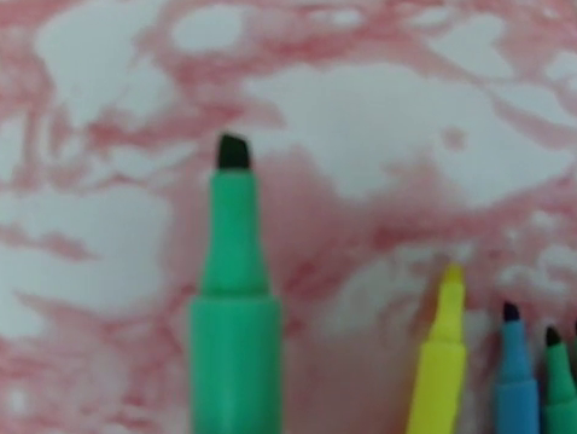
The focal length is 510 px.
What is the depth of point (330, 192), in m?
0.166
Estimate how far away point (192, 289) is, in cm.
15.8
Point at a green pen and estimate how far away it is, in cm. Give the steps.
Pixel: (234, 337)
Opposite edges: (190, 378), (281, 378)
Size in pixels = 281 − 190 = 91 px
Real size ≈ 1.4 cm
Distance from the camera = focal length × real size ÷ size in pixels = 510 × 1.4 ÷ 91 = 7.8 cm
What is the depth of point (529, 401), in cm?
13.2
